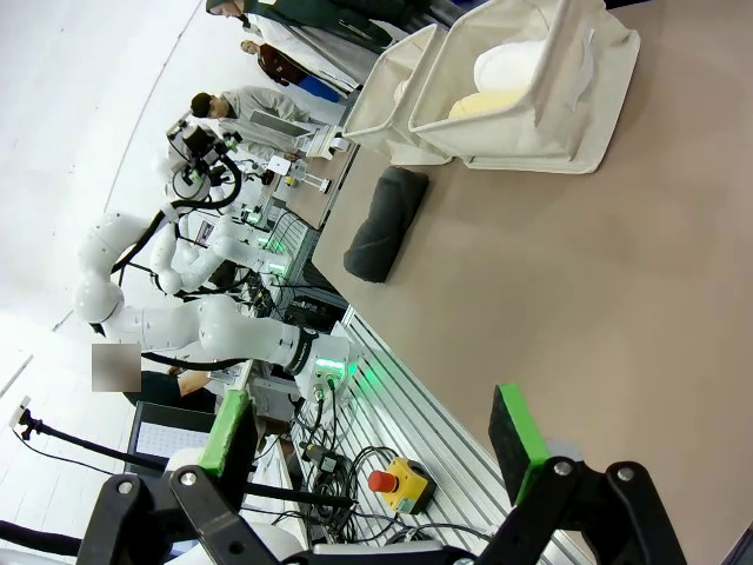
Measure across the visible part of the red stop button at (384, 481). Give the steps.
Actual size ≈ 4.9 cm
Opposite edges: (368, 481), (398, 481)
Size in the image = 398 − 368 = 30 px
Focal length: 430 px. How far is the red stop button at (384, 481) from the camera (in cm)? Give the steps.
Distance = focal length × actual size ÷ size in the image = 430 × 4.9 ÷ 30 = 70.2 cm
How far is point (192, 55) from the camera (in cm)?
435.9
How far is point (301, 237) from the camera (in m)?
2.291
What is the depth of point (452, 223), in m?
0.645
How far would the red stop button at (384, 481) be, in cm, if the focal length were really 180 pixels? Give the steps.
Distance = focal length × actual size ÷ size in the image = 180 × 4.9 ÷ 30 = 29.4 cm
